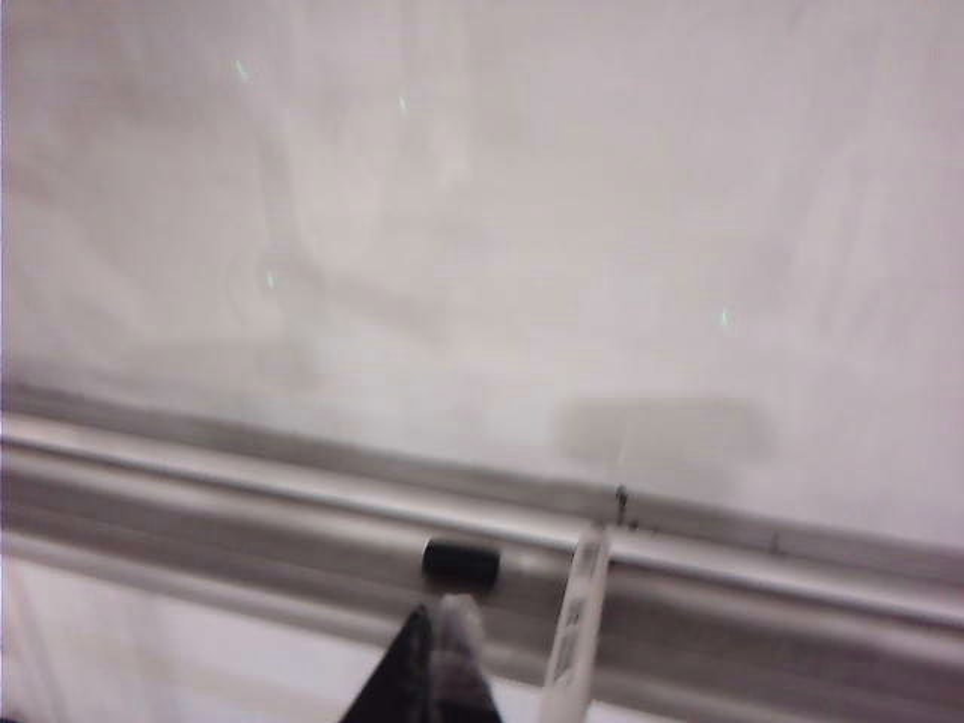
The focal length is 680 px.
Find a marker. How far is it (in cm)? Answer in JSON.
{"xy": [577, 616], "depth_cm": 25.6}
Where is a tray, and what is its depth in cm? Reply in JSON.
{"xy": [226, 490], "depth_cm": 35.8}
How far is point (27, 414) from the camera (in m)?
0.380
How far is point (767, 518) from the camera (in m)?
0.284
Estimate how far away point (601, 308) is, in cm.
26.3
